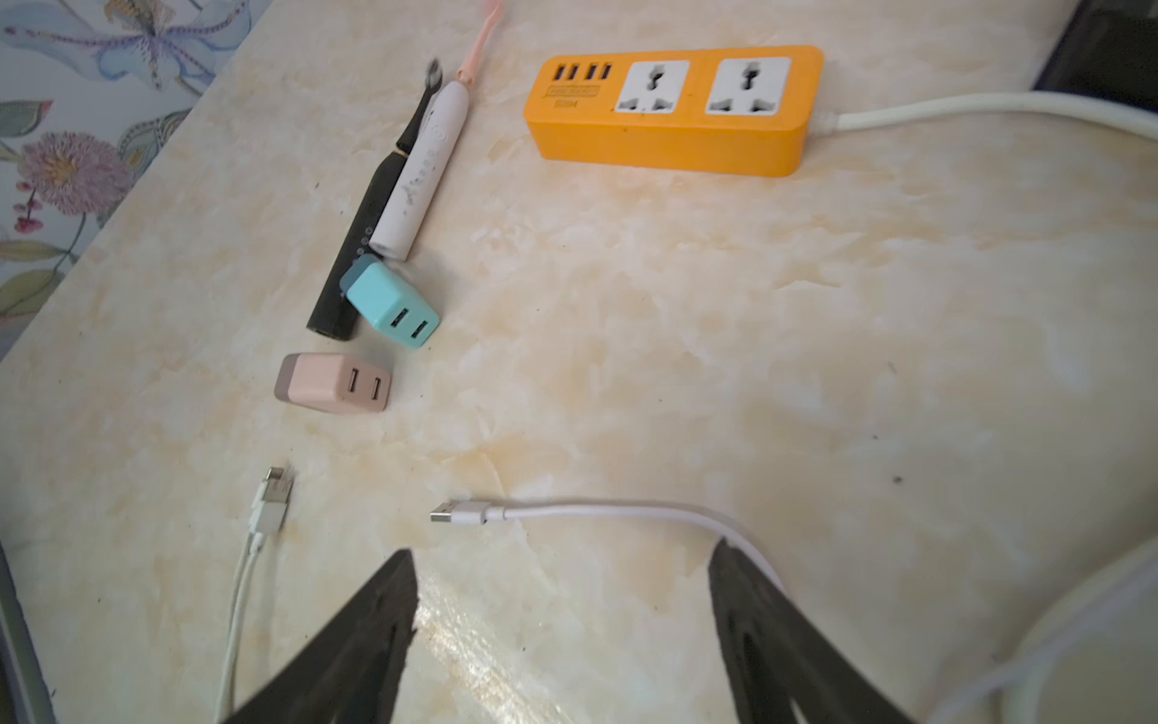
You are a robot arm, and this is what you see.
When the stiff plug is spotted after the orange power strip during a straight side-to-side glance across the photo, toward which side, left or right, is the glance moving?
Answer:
left
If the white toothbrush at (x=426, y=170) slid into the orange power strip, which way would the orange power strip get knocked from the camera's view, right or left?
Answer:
right
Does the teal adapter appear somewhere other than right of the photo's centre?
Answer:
yes
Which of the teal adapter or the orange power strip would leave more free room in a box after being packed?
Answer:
the teal adapter
